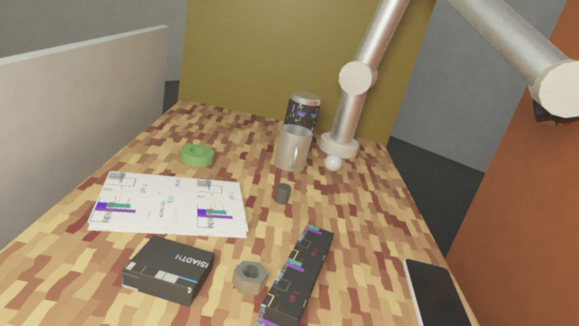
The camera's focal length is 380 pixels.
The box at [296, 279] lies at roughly 46.6 cm from the camera.
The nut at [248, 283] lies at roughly 47.0 cm from the camera.
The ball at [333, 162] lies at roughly 85.7 cm from the camera.
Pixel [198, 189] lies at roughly 65.3 cm from the camera.
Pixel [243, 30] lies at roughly 104.2 cm from the camera.
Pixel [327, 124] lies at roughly 113.9 cm from the camera.
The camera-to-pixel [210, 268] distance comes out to 49.3 cm.
